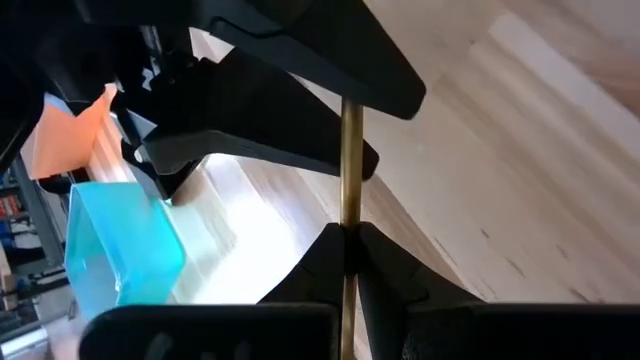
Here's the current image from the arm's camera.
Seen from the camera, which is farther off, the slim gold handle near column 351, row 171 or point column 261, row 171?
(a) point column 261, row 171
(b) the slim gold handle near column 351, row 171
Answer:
a
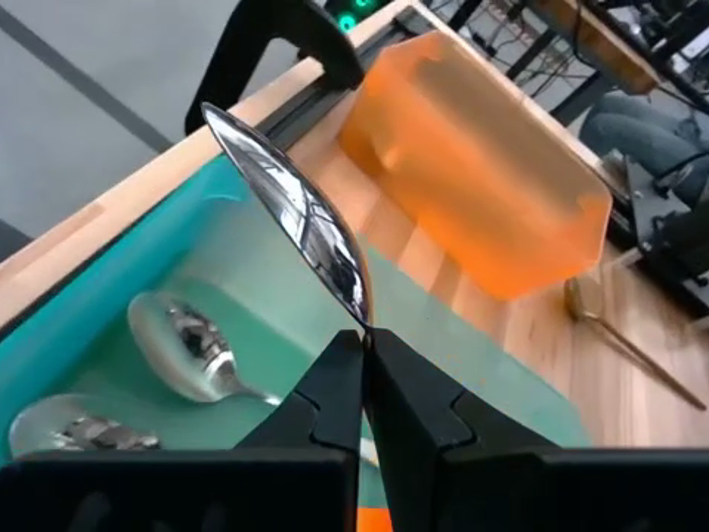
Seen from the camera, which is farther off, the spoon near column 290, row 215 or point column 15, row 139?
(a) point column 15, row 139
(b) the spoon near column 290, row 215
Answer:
a
